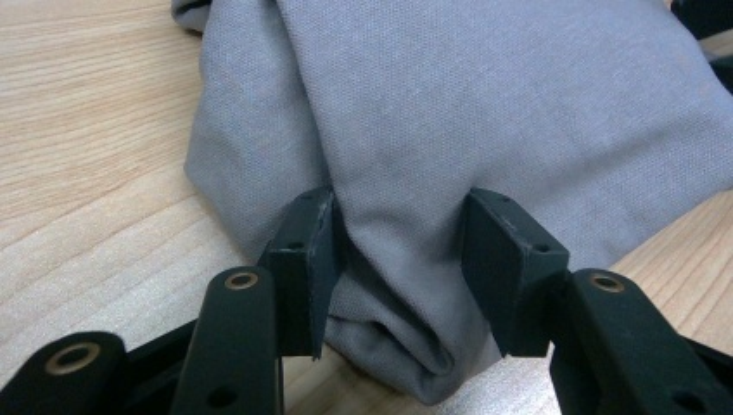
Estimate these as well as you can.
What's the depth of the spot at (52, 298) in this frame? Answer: Approximately 97 millimeters.
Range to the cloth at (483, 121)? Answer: Approximately 94 millimeters.
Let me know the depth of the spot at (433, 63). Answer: Approximately 92 millimeters.
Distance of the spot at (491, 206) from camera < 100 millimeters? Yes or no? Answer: Yes.
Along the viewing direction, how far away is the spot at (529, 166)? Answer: Approximately 100 millimeters.
